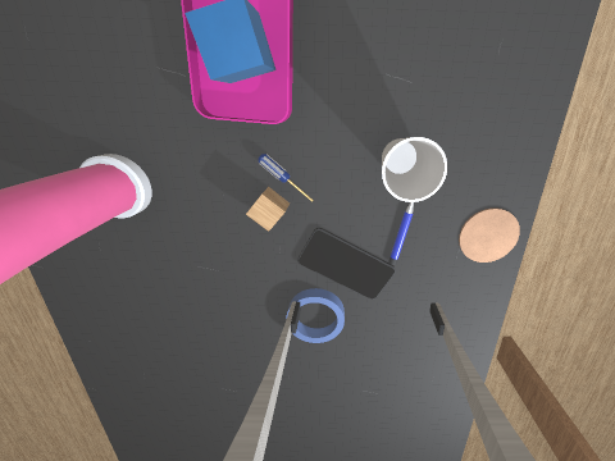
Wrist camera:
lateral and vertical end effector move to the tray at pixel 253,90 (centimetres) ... left: 13.2, up: 10.9
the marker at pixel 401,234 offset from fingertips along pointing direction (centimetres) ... 27.9
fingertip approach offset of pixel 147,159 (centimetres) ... 28.8
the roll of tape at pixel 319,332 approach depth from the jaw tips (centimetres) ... 27.5
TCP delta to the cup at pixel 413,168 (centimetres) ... right: 8.2, up: 1.0, forward: 28.6
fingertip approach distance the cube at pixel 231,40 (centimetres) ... 22.9
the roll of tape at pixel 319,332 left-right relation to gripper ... left
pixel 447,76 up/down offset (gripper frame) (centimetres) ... up: 12.5
